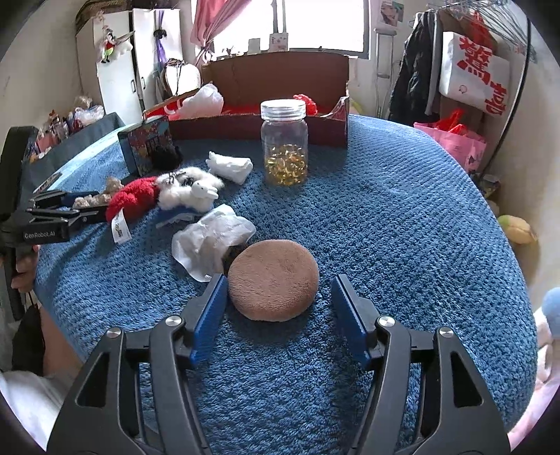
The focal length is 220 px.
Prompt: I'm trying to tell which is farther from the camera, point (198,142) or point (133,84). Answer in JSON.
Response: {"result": "point (133,84)"}

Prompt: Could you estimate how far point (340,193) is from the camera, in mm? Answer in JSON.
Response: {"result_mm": 194}

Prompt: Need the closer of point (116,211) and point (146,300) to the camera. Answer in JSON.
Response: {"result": "point (146,300)"}

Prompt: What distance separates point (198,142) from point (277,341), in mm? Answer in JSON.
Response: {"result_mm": 310}

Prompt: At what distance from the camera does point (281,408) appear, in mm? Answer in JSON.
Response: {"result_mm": 73}

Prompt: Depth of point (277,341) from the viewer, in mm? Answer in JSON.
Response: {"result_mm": 101}

